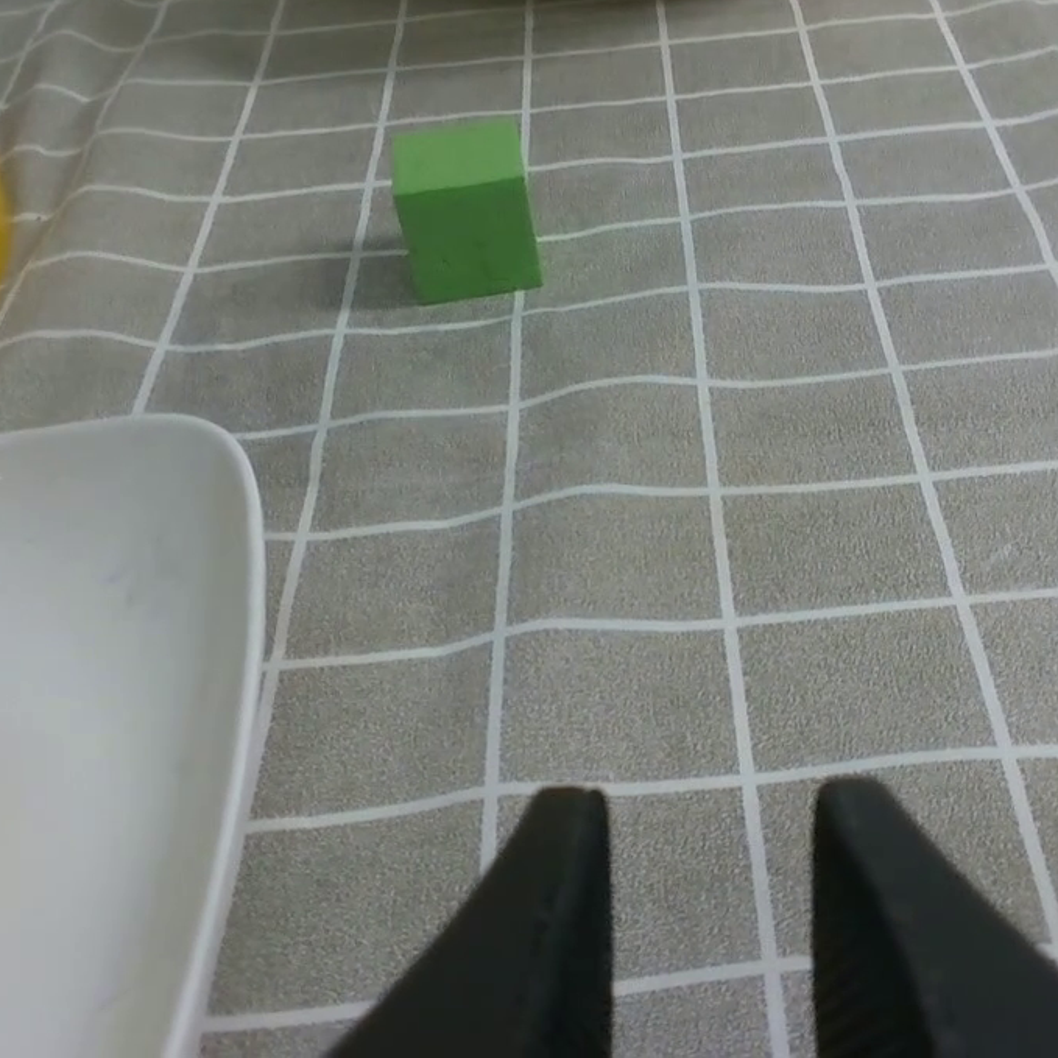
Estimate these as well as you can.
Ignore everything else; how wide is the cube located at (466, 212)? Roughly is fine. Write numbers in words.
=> Four centimetres
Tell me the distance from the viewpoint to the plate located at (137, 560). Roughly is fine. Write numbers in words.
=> Thirty-one centimetres
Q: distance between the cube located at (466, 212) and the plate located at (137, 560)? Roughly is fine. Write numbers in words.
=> Thirteen centimetres
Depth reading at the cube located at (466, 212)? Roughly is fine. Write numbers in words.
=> Thirty-eight centimetres
